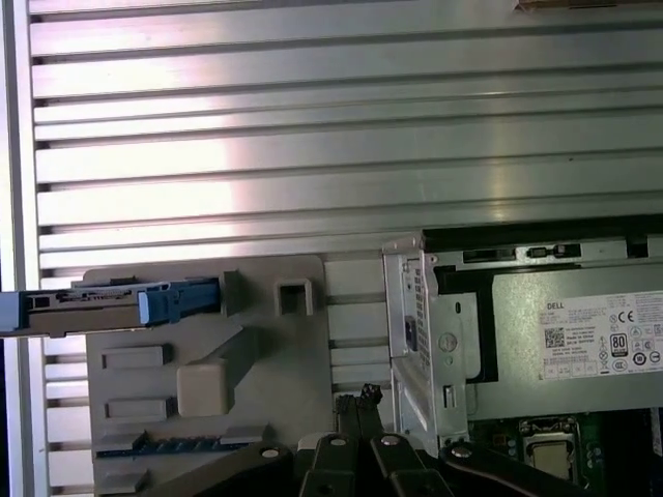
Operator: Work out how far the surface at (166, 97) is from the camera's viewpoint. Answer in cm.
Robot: The camera is 37.5 cm from the surface at (166, 97).
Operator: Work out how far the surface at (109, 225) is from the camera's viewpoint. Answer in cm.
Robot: The camera is 37.4 cm from the surface at (109, 225).
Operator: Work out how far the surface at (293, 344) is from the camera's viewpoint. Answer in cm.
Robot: The camera is 36.5 cm from the surface at (293, 344).
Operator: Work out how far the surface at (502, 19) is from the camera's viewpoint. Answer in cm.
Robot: The camera is 37.4 cm from the surface at (502, 19).
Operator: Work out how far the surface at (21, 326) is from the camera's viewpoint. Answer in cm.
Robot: The camera is 21.6 cm from the surface at (21, 326).
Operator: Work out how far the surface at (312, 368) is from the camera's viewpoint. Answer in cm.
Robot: The camera is 36.5 cm from the surface at (312, 368).
